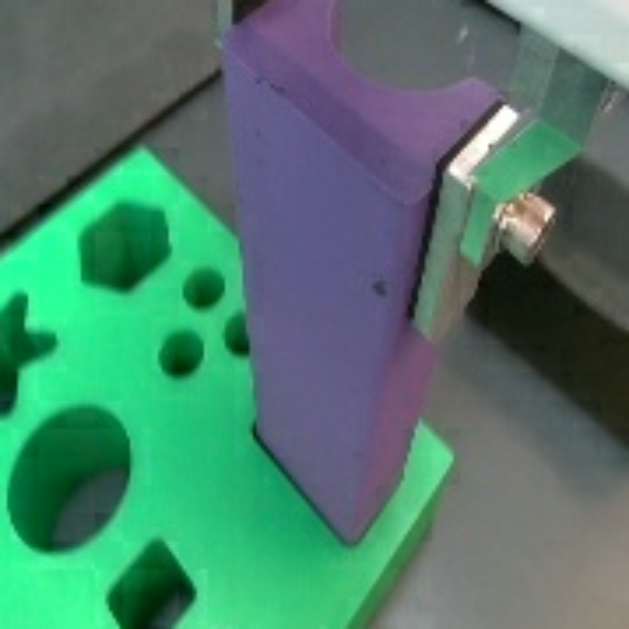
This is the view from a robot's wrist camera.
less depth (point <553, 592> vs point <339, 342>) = Point <339, 342>.
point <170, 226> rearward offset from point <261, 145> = 17.1 cm.
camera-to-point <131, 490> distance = 23.2 cm.
